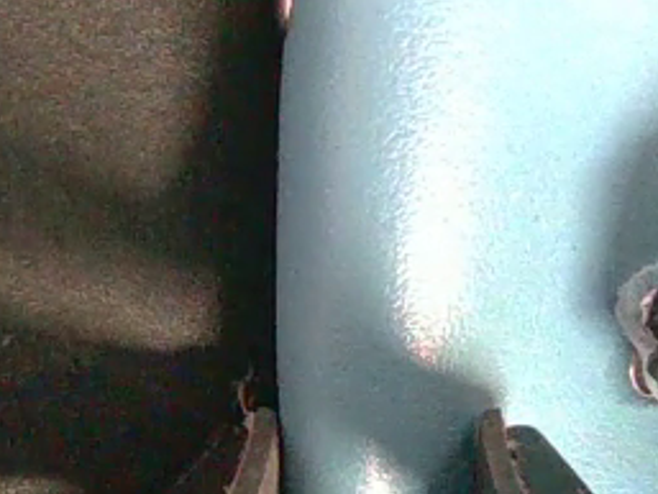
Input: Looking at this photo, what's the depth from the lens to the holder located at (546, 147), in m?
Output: 0.095 m
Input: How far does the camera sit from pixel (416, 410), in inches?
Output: 3.6 in
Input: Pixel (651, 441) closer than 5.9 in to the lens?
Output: yes
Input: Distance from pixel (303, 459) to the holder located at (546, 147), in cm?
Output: 3.6 cm
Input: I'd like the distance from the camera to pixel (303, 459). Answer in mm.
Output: 92 mm
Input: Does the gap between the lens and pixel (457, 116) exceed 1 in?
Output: yes
